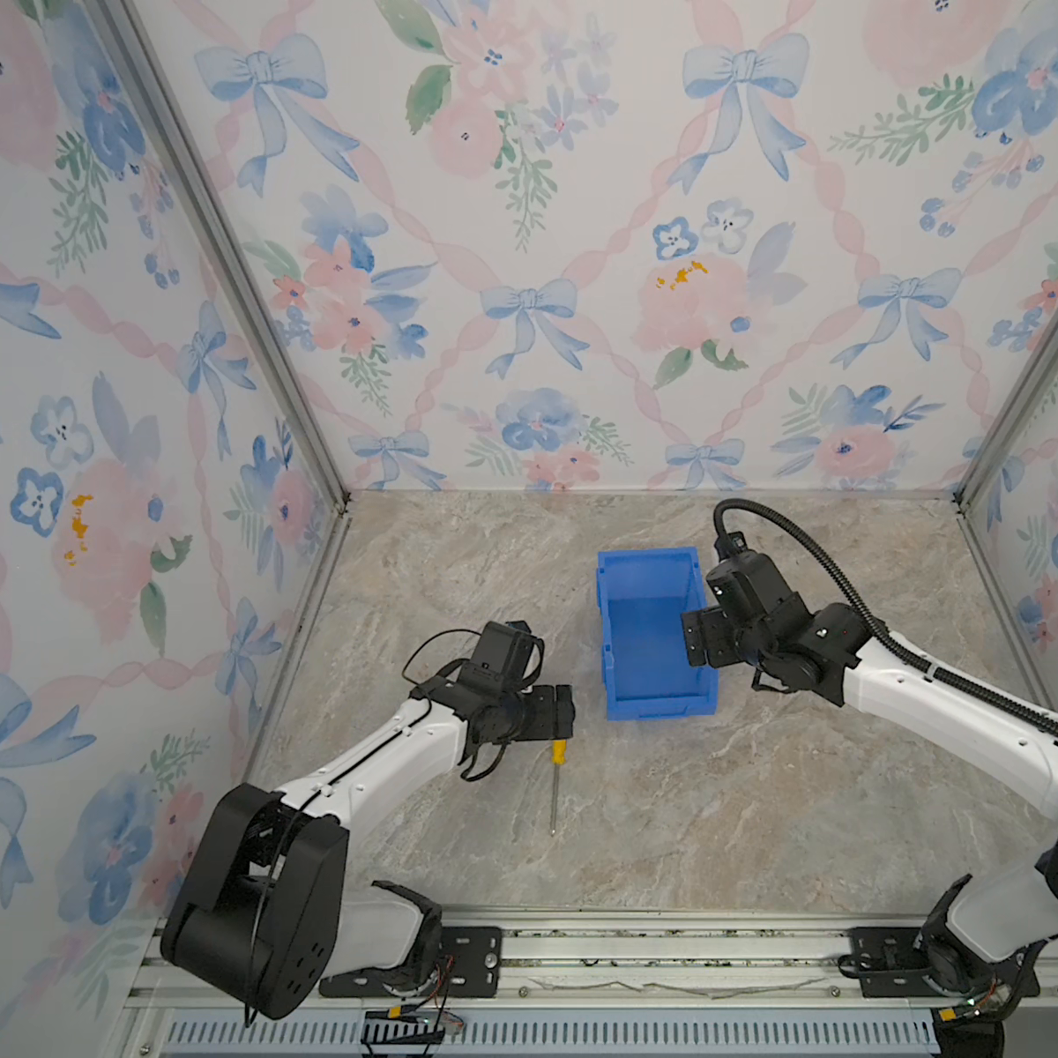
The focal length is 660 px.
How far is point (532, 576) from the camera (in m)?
1.111
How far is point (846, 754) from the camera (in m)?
0.915
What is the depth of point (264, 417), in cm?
104.6
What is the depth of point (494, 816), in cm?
86.3
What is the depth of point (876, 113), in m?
0.793
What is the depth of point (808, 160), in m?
0.828
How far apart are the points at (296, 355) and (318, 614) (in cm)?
41.1
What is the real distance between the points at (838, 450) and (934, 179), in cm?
44.8
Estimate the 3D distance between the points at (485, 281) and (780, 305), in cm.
43.6
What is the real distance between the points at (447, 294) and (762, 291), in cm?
46.0
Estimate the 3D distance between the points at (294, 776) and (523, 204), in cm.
82.8
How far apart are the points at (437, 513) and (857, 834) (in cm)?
85.2
